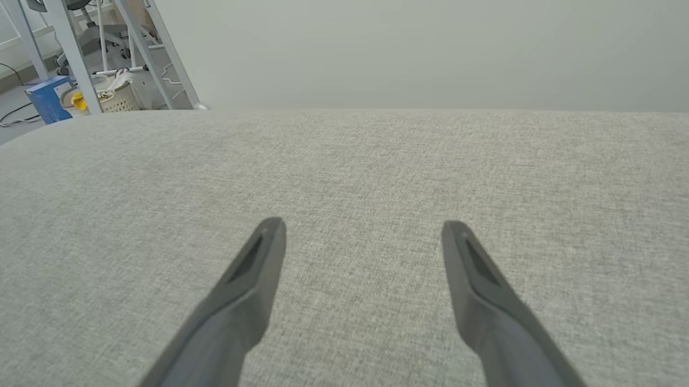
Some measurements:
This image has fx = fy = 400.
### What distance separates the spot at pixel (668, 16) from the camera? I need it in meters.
About 0.329 meters from the camera.

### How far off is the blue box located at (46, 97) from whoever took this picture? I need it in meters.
1.380 meters or so.

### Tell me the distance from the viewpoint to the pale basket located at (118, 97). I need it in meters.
1.254 meters from the camera.

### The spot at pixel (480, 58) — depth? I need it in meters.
The depth is 0.430 meters.

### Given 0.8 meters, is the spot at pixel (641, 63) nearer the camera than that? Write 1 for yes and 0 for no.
1

